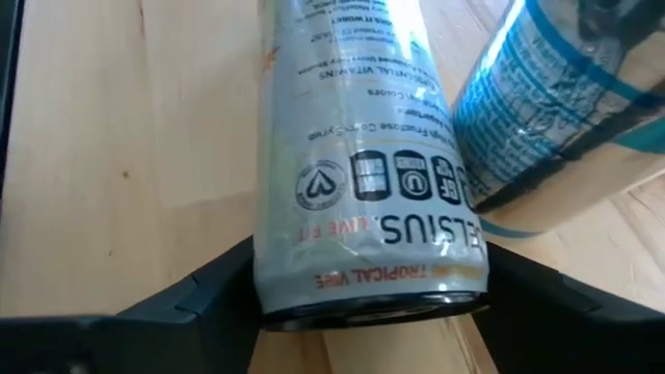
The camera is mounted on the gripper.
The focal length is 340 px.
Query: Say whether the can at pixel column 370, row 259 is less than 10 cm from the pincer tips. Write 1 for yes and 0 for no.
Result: 1
